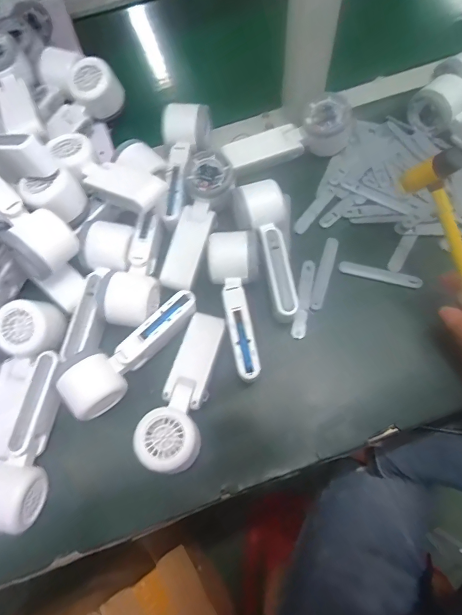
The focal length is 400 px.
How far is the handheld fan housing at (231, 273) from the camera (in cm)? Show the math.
Endpoints: (233, 231), (243, 380)
Physical size ~ 16.4 cm
Size in the image = sqrt((243 - 233)**2 + (380 - 231)**2) = 149 px
Depth = focal length * physical size / size in the image = 400 * 16.4 / 149 = 44.0 cm
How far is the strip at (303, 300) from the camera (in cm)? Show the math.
Endpoints: (310, 260), (297, 339)
Physical size ~ 9.4 cm
Size in the image = sqrt((310 - 297)**2 + (339 - 260)**2) = 80 px
Depth = focal length * physical size / size in the image = 400 * 9.4 / 80 = 47.0 cm
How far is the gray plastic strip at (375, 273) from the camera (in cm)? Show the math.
Endpoints: (338, 266), (422, 284)
Physical size ~ 10.1 cm
Size in the image = sqrt((422 - 338)**2 + (284 - 266)**2) = 86 px
Depth = focal length * physical size / size in the image = 400 * 10.1 / 86 = 47.0 cm
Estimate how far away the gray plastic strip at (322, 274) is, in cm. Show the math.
Endpoints: (333, 238), (313, 310)
Physical size ~ 9.0 cm
Size in the image = sqrt((333 - 313)**2 + (310 - 238)**2) = 75 px
Depth = focal length * physical size / size in the image = 400 * 9.0 / 75 = 48.0 cm
